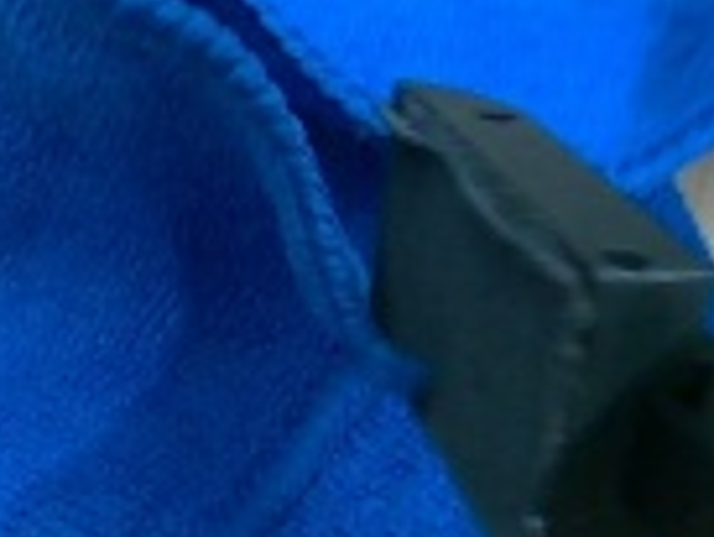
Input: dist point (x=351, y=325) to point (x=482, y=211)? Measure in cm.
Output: 2.6 cm
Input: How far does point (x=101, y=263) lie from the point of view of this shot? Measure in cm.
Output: 12.7 cm
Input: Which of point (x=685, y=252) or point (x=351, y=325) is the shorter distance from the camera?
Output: point (x=685, y=252)
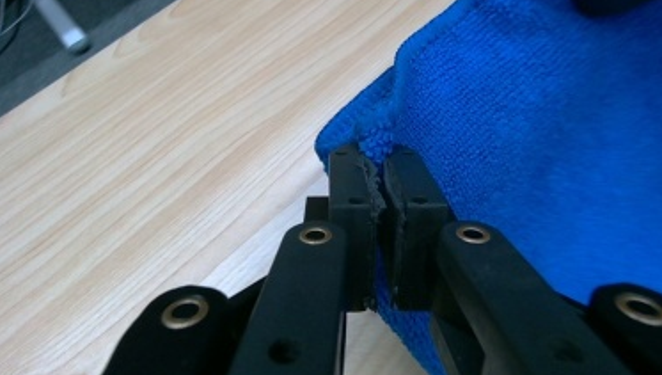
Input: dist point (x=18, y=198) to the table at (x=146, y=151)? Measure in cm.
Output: 7.4 cm
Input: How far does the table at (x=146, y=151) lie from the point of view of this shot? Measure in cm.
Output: 22.2 cm
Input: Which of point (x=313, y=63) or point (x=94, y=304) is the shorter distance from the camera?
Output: point (x=94, y=304)
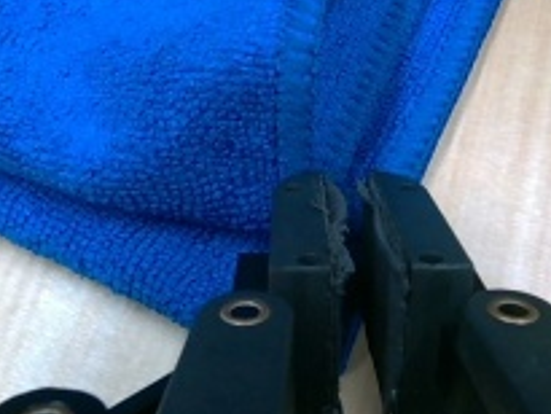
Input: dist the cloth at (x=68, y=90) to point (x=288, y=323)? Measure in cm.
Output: 6.0 cm
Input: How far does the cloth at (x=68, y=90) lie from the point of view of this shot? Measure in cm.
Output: 10.2 cm
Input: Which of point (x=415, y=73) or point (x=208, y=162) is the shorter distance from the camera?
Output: point (x=208, y=162)
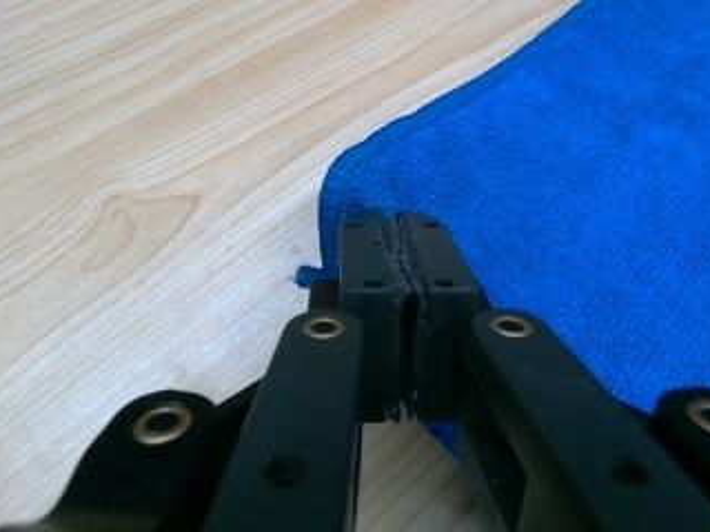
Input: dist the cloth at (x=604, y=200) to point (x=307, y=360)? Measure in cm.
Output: 10.8 cm
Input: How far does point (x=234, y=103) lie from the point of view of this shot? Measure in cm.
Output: 16.3 cm
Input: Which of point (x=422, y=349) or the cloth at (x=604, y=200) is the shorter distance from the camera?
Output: point (x=422, y=349)
